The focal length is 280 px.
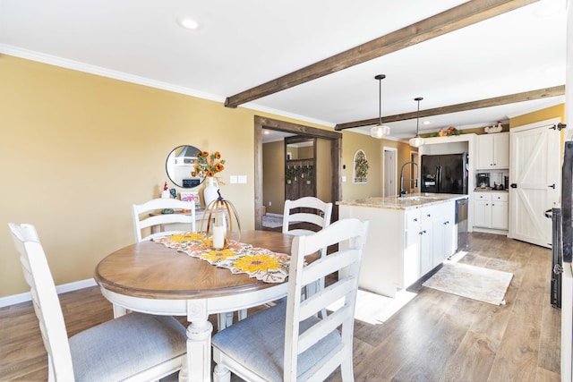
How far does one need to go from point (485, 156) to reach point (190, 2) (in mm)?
6443

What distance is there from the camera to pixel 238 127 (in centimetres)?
423

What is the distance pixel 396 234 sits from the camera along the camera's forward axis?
8.91 ft

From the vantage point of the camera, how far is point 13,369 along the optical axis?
1677 millimetres

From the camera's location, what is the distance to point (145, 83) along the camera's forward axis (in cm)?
327

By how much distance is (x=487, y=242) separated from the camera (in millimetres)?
4934

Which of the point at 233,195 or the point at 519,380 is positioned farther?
the point at 233,195

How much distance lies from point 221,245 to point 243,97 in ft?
8.78

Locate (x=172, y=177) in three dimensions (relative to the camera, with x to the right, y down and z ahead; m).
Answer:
(-1.46, -0.17, 3.53)

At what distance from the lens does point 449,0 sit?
186 centimetres

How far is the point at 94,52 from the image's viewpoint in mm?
2592

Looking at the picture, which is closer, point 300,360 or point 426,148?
point 300,360

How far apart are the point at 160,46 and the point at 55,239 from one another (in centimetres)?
217

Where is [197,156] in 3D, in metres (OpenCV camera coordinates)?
(-1.16, -0.45, 3.60)

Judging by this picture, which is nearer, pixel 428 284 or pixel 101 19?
pixel 101 19

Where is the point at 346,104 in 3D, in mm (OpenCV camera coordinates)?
(976, -1403, 4465)

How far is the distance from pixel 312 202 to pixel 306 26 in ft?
4.56

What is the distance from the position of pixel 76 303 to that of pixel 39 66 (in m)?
2.29

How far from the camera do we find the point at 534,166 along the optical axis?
475 cm

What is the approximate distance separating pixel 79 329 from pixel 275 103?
3642 mm

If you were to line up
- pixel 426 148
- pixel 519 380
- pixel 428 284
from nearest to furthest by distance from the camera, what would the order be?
1. pixel 519 380
2. pixel 428 284
3. pixel 426 148

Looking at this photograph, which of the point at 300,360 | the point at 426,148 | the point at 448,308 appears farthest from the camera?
the point at 426,148

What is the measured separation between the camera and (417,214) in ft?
9.45
